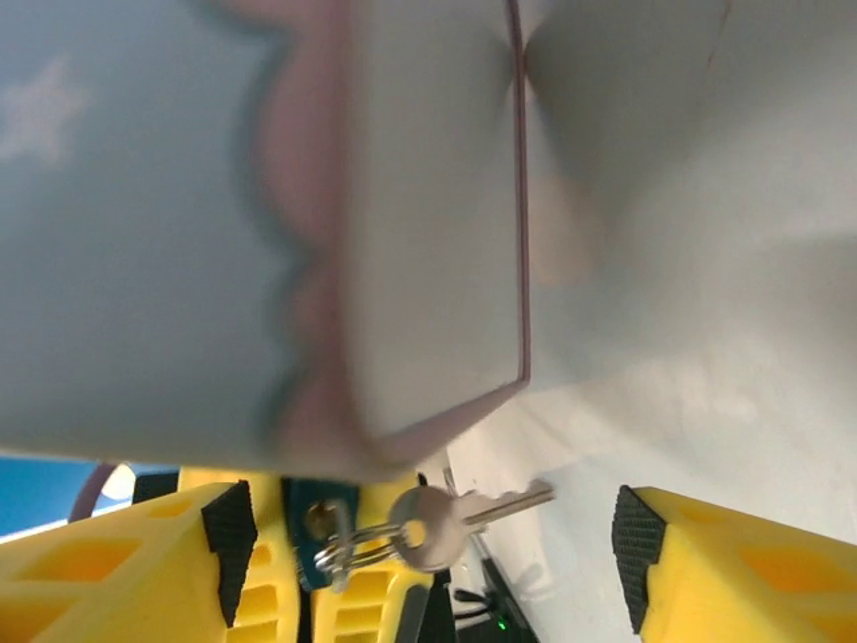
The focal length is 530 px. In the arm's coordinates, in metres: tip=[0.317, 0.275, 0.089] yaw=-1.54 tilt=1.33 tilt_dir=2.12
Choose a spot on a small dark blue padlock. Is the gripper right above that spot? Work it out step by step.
Small dark blue padlock: at (311, 540)
Where the gripper would land: (805, 403)
Gap right in the picture ≈ -0.002 m
Gap up in the picture ≈ -0.006 m
Picture right, in the arm's axes = (cos(yaw), sin(yaw)) = (cos(-1.54), sin(-1.54)) = (0.031, -1.000)
Picture up, in the arm's axes = (-sin(yaw), cos(yaw)) = (1.000, 0.031)
Move = gap right × picture right + gap up × picture up = -0.002 × (0.031, -1.000) + (-0.006) × (1.000, 0.031) = (-0.006, 0.002) m
Goal = tip + move = (0.317, 0.275) + (-0.006, 0.002) = (0.311, 0.277) m
Length of the move = √((-0.006)² + 0.002²) = 0.006 m
Lined up (within 0.02 m)? 0.006 < 0.02, so yes
